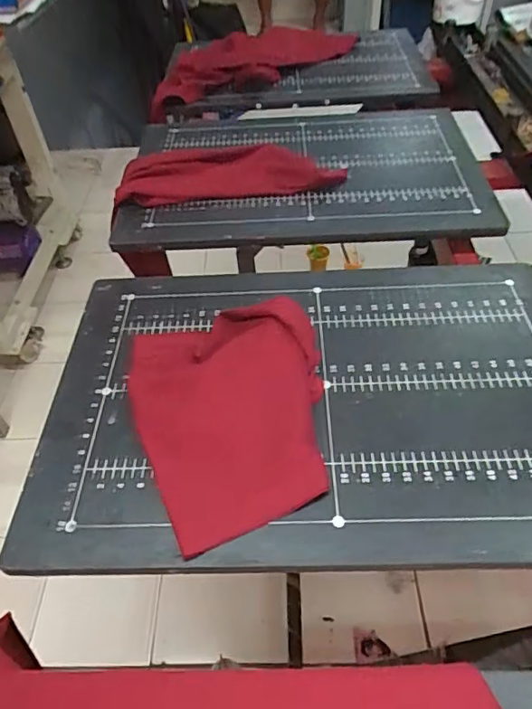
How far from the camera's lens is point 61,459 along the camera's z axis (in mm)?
539

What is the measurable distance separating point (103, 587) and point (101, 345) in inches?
23.95

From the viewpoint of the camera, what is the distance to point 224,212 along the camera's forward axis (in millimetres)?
839

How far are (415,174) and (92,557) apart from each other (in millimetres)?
755

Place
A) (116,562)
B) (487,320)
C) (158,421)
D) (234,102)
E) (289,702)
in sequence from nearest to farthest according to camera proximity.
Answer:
1. (289,702)
2. (116,562)
3. (158,421)
4. (487,320)
5. (234,102)

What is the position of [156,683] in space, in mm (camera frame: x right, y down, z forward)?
(-86, 259, 408)

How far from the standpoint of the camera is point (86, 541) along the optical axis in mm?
480

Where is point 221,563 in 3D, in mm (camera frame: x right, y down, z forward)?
(-40, 186, 458)

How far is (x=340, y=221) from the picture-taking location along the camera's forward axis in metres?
0.813

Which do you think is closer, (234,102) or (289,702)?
(289,702)

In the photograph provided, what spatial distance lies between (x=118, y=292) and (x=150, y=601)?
651 mm

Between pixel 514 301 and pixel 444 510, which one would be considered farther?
pixel 514 301

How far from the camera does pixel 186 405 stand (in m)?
0.557

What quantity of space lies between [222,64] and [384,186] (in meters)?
0.615

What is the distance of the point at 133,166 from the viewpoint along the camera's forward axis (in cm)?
95.7

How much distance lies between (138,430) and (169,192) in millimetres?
476

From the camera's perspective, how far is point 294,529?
0.471 meters

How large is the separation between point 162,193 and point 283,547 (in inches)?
25.10

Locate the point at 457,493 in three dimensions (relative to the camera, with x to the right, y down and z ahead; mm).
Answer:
(181, 131, 489)

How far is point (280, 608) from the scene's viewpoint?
1004 millimetres

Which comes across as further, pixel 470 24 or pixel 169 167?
pixel 470 24

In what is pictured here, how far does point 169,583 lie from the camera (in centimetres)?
102.2

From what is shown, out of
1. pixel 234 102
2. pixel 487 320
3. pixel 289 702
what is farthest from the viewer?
pixel 234 102
